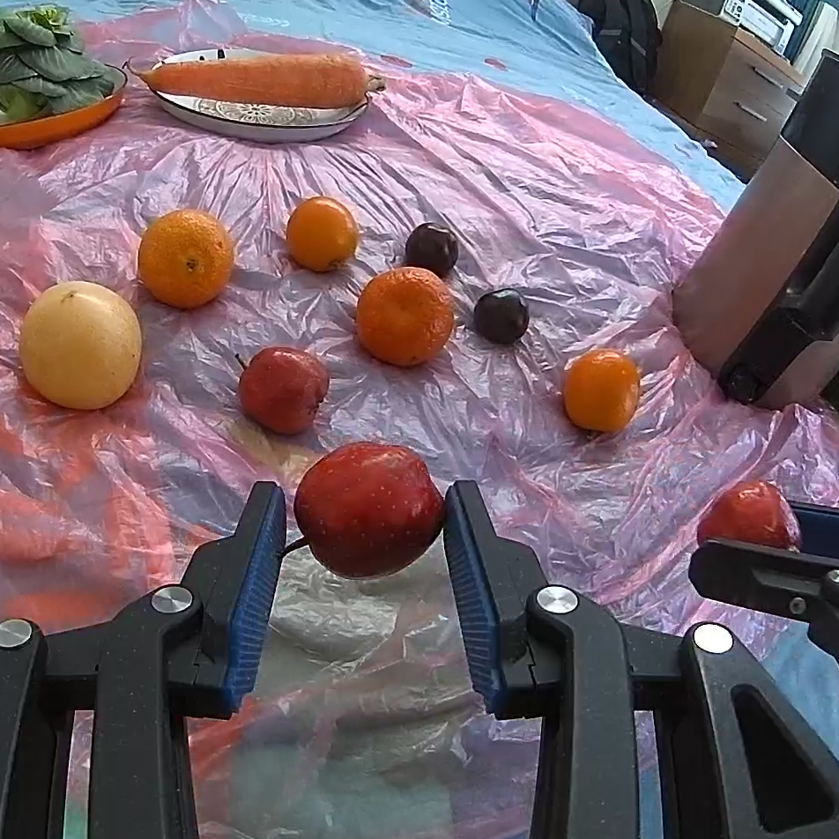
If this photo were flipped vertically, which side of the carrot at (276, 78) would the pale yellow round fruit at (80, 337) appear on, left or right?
left
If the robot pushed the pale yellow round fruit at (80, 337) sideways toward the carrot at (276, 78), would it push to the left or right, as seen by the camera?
right
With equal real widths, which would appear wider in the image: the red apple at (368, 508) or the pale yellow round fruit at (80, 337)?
the red apple
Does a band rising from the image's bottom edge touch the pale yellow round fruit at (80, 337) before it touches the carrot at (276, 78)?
yes
